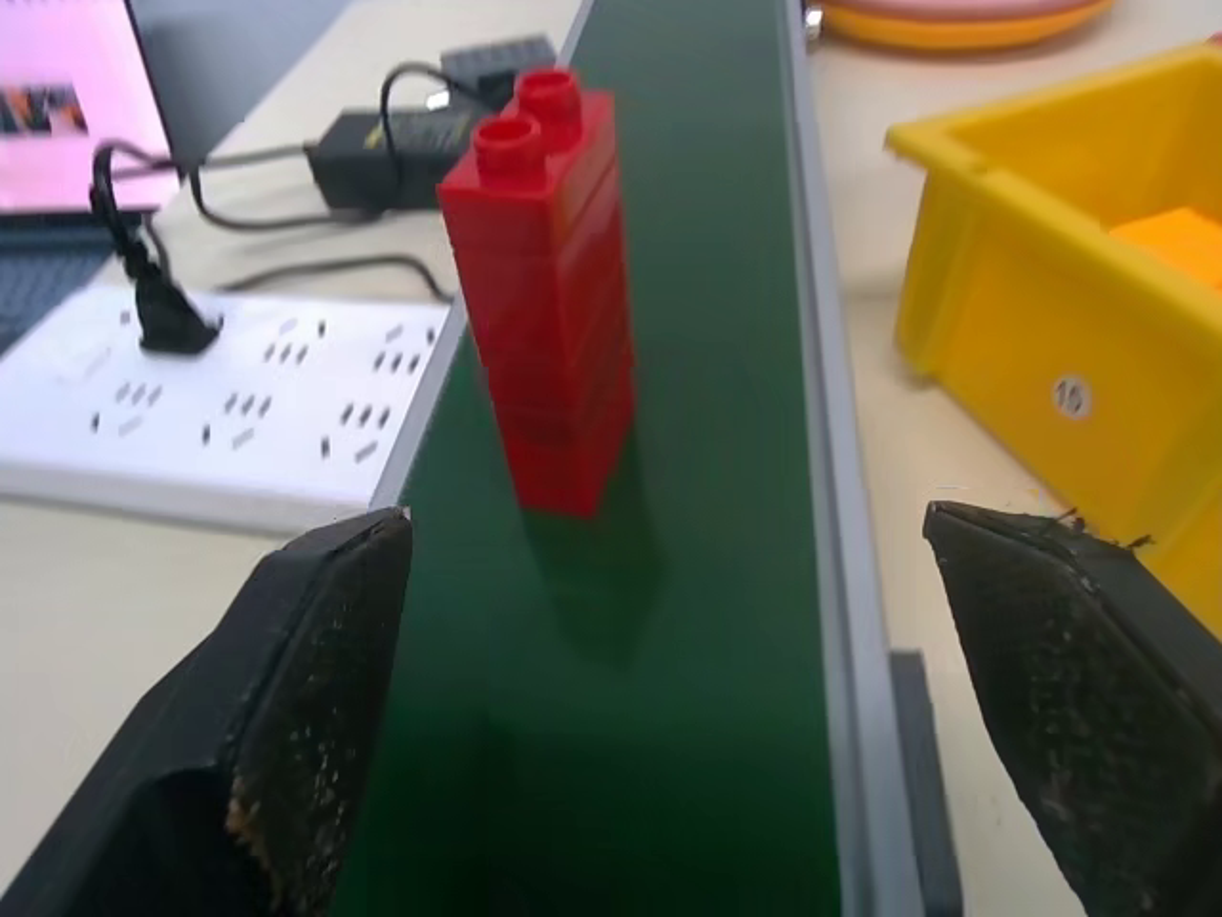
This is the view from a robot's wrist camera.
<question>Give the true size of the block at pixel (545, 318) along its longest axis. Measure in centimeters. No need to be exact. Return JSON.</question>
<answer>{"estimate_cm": 8}</answer>
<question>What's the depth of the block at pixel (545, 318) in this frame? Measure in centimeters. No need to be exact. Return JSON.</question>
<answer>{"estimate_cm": 12}</answer>
